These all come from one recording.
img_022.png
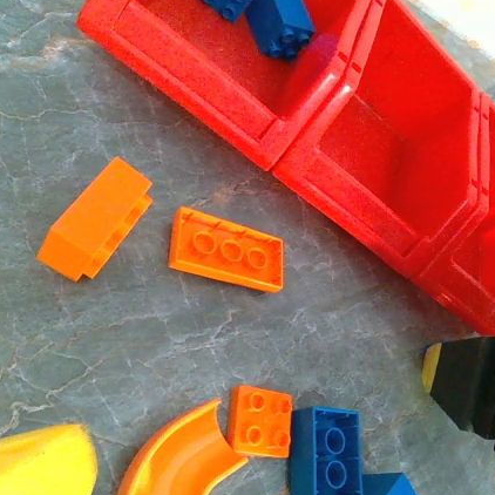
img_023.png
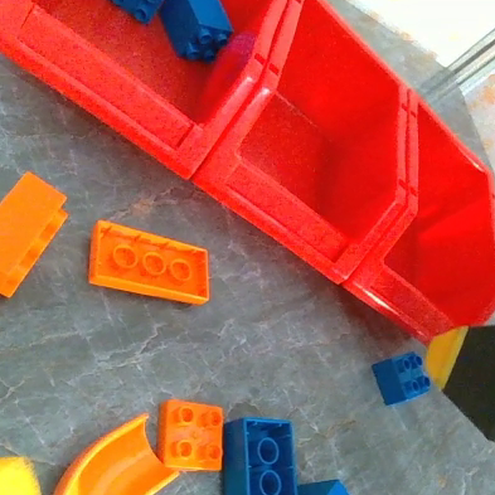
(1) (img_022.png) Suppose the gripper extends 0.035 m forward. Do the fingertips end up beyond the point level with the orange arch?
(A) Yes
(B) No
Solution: (B)
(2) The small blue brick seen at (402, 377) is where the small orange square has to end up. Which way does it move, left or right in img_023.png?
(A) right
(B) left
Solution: (A)
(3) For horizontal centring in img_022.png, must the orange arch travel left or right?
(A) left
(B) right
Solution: (B)
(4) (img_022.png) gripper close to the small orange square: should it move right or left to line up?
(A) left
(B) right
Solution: (A)
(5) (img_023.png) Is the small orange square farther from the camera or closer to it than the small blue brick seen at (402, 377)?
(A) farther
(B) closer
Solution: (B)
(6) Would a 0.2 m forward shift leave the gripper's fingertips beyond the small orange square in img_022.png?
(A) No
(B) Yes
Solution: (B)
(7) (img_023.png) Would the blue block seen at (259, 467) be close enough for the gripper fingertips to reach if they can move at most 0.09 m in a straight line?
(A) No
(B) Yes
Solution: (A)
